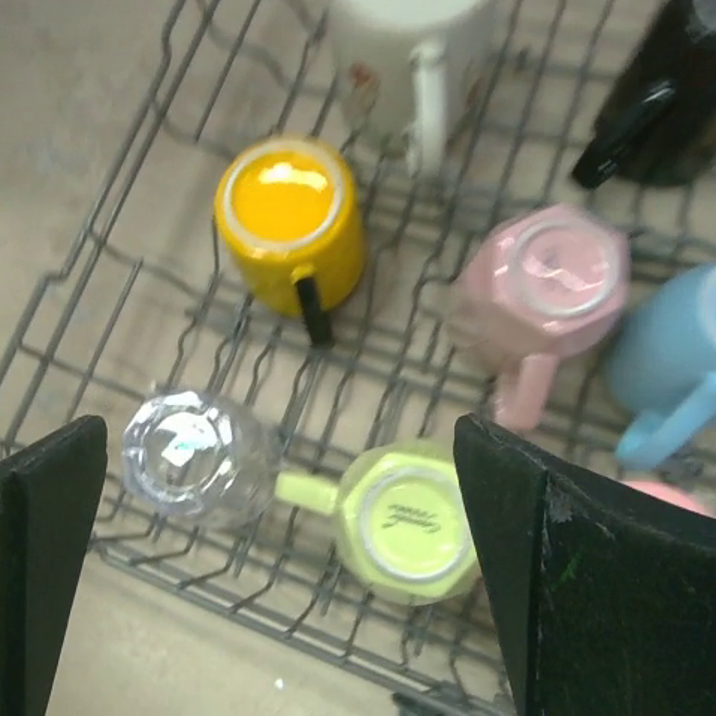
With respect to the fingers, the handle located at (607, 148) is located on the right.
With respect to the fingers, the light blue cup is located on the right.
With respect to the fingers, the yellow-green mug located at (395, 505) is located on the right.
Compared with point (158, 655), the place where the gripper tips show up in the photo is higher.
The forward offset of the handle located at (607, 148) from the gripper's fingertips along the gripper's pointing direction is 232 mm.
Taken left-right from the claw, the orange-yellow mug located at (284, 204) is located 2 mm to the right.
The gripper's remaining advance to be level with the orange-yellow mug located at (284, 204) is 200 mm.
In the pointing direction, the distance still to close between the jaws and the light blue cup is 97 mm.
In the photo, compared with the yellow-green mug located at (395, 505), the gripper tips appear higher.
